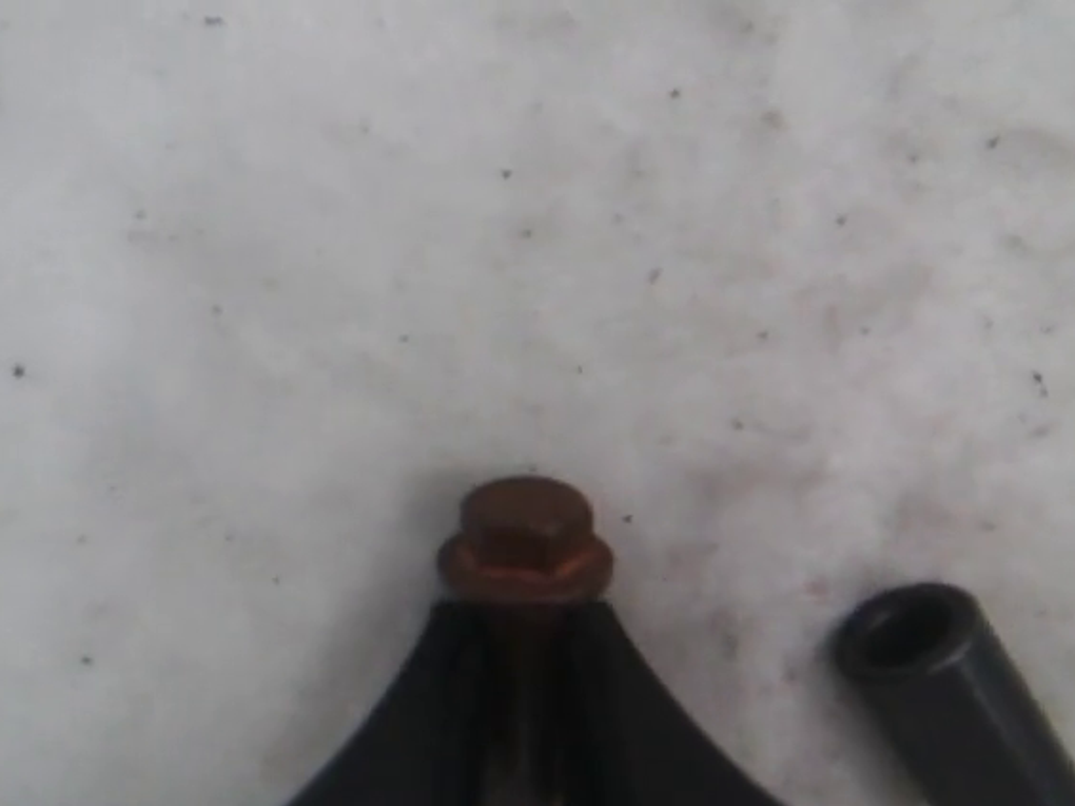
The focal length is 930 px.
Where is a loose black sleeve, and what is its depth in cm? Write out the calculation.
Position in the image: (969, 723)
Opposite edges: (910, 773), (1029, 692)
Span in pixels = sqrt((1029 - 910)^2 + (773 - 692)^2) = 144 px
Actual span: about 1.6 cm
Depth = focal length * actual span / span in pixels = 930 * 1.6 / 144 = 10.3 cm
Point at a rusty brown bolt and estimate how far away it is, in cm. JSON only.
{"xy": [526, 542], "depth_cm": 10.2}
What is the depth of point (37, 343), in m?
0.106
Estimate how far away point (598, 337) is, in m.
0.107
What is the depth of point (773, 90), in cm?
10.0
